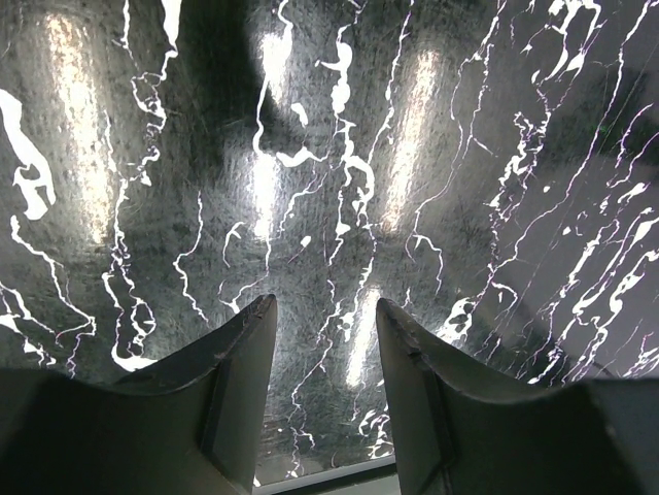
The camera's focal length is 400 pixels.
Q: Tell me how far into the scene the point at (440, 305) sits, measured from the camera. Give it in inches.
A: 11.2 in from the camera.
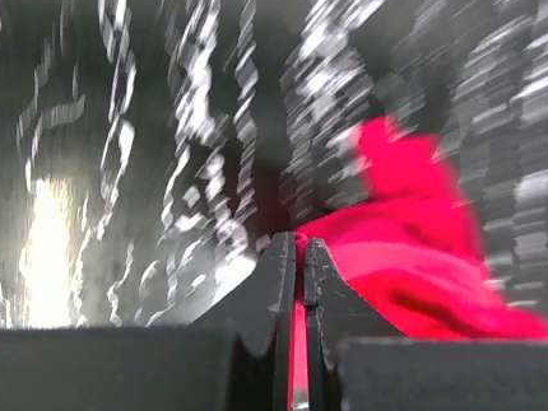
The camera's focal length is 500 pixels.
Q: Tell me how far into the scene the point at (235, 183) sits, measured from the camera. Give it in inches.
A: 16.3 in from the camera.
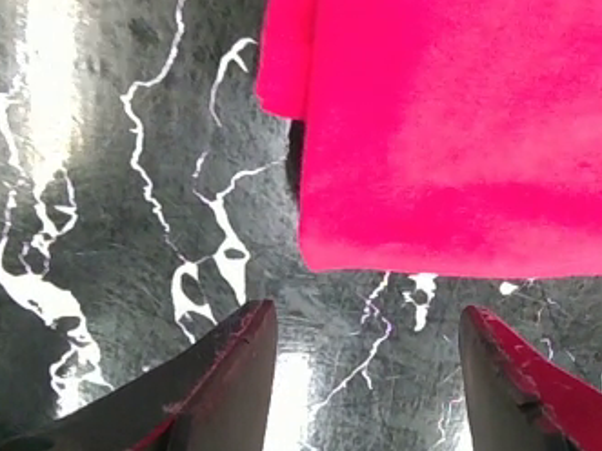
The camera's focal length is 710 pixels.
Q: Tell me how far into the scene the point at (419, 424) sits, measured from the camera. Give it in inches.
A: 11.1 in from the camera.
